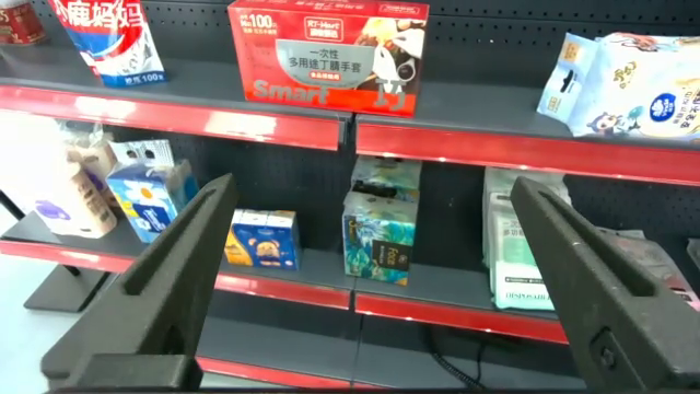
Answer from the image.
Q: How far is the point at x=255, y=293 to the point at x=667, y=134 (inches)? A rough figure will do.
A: About 28 in apart.
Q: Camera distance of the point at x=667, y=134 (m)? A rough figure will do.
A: The camera is 0.42 m from the point at x=667, y=134.
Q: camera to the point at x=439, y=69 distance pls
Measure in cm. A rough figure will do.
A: It's about 60 cm away.
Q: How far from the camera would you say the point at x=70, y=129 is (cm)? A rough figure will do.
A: About 79 cm.
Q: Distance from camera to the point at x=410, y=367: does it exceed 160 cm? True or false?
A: false
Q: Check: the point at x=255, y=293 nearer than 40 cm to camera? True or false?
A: false
